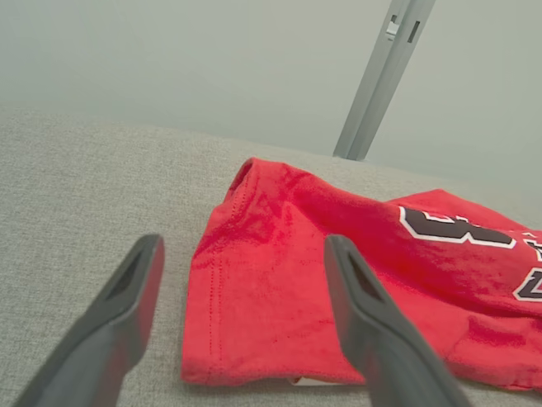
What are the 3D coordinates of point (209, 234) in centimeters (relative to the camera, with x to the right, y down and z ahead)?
(-3.5, 1.8, 22.4)

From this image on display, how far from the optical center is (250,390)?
0.190 m

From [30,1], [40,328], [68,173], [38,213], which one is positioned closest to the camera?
[40,328]

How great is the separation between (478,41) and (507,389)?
26.70 inches

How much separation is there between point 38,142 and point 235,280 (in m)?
0.229

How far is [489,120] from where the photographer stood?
0.831m

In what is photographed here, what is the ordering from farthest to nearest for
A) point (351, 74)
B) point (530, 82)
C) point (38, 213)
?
point (530, 82), point (351, 74), point (38, 213)

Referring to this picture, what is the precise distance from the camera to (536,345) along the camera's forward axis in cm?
25.9

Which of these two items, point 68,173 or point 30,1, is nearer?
point 68,173

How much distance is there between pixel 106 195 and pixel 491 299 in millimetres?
267

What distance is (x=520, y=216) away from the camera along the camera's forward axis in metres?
0.456

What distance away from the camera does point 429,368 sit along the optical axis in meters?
0.070

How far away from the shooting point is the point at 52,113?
0.391 m

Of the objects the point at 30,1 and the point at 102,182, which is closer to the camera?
the point at 102,182

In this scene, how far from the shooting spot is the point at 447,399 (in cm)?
6.4

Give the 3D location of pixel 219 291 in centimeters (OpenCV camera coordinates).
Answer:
(-2.8, 4.6, 21.0)

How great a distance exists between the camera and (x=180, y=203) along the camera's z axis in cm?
29.8

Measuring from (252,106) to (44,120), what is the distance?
0.419 meters

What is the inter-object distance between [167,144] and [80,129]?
0.273 feet

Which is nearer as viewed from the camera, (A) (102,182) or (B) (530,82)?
(A) (102,182)

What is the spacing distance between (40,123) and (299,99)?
0.479m

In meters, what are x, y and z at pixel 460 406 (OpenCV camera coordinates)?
(0.029, 0.032, 0.063)

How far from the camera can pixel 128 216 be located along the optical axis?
0.881ft
